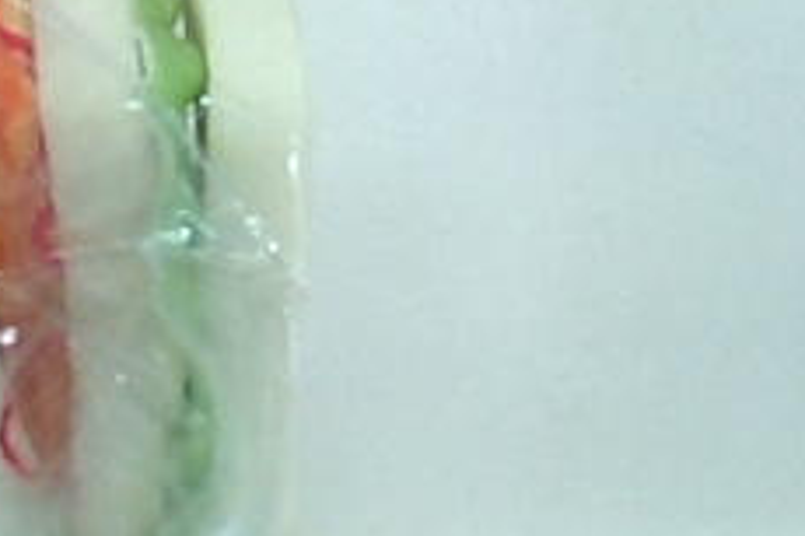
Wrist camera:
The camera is 35.8 centimetres above the table.
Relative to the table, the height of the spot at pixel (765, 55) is 0.0 centimetres.
